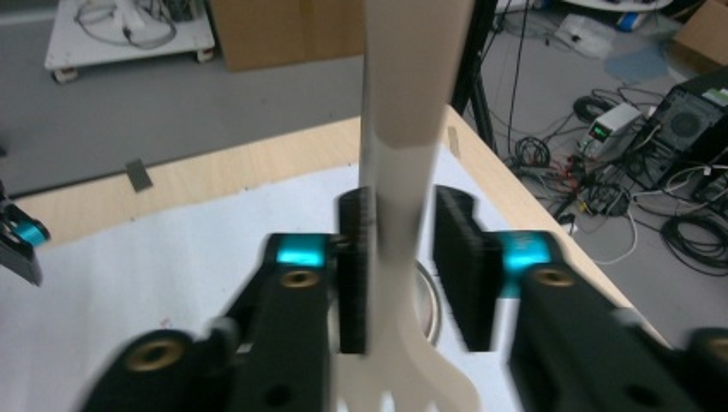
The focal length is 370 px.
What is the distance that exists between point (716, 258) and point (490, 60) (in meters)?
1.300

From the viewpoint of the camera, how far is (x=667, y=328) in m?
1.070

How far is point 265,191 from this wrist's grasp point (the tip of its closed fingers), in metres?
0.344

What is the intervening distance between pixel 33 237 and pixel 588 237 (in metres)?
1.415

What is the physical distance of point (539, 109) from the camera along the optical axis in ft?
5.629

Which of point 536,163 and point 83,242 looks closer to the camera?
point 83,242

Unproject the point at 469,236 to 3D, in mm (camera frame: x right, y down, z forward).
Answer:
(23, 7, 81)

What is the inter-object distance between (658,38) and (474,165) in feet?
8.396

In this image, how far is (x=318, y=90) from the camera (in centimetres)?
165.2

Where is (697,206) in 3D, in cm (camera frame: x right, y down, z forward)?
(120.2, 0.5, 133.2)

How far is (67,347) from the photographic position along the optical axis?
313 millimetres

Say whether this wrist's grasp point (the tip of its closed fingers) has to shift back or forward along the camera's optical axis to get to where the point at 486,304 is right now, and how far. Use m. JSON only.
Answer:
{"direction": "back", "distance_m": 0.033}

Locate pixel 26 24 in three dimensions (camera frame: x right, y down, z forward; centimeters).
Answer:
(-169.4, -90.8, 187.1)

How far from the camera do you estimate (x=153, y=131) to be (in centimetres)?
142.7

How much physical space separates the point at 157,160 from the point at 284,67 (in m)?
0.733

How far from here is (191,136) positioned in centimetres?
142.2

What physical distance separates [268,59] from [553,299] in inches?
72.50

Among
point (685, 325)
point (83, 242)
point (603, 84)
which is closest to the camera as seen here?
point (83, 242)

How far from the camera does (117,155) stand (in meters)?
1.337

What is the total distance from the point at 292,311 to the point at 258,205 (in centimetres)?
37.5

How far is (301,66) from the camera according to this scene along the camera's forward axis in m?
1.759

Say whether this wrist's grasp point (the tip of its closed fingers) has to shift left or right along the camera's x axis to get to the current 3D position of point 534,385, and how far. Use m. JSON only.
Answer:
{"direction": "right", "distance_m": 0.021}

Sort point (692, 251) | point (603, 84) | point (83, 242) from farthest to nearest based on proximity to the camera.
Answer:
point (603, 84) > point (692, 251) > point (83, 242)

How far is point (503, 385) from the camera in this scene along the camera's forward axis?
0.311 m

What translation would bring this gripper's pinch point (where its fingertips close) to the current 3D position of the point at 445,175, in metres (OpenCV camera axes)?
(0.093, -0.043, 0.353)

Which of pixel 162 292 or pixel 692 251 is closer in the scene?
pixel 162 292
